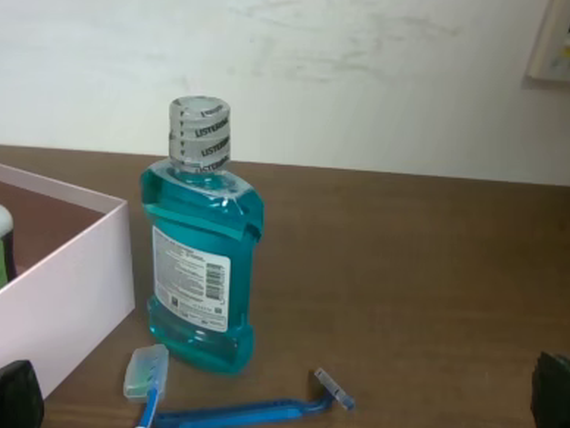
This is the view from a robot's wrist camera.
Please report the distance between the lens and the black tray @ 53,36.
No black tray in this image
What is the distance between the camera and the bare white wall @ 318,37?
55.6 centimeters
Which sits further from the lens, the surface at 341,316 or the surface at 319,56?
The surface at 319,56
Find the depth of the surface at 376,355.
34.8 centimeters
